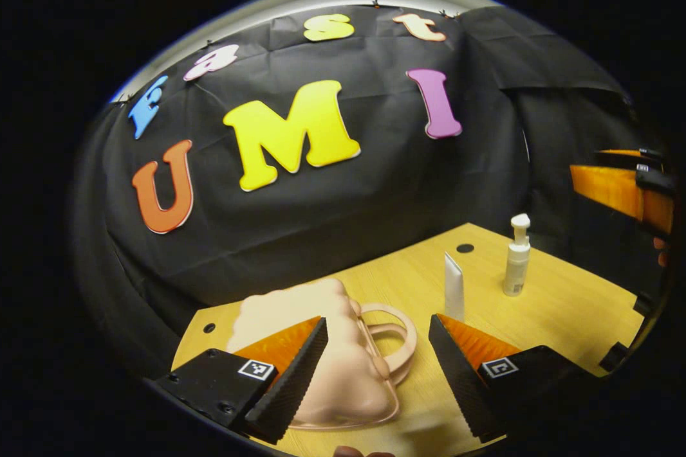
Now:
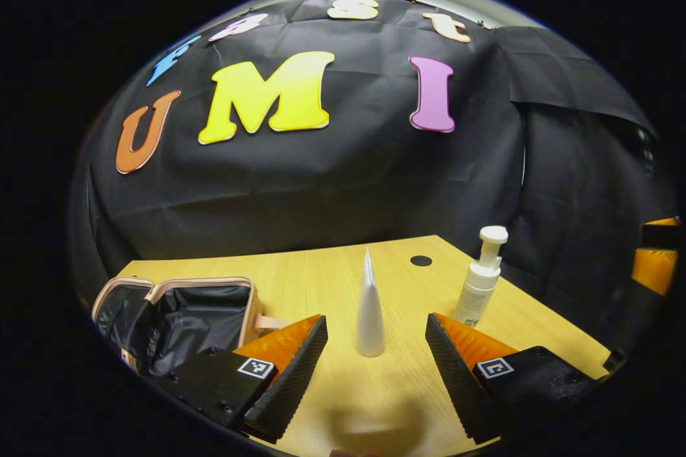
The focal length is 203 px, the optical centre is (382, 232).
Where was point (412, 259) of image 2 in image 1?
[458, 249]
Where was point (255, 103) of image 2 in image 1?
[286, 143]
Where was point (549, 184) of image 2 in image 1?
[550, 160]
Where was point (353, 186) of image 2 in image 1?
[397, 199]
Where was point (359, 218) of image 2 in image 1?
[407, 224]
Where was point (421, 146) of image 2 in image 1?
[440, 151]
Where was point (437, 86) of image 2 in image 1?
[437, 94]
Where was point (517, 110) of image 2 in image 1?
[507, 96]
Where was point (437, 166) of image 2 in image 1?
[456, 166]
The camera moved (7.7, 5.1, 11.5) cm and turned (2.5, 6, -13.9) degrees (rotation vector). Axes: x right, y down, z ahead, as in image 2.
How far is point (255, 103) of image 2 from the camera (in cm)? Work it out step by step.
Same point in image 1: (286, 143)
Lens distortion: too large to triangulate
Depth: about 32.7 cm
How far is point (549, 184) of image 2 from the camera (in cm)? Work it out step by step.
Same point in image 1: (550, 160)
Lens distortion: too large to triangulate
Depth: about 52.0 cm
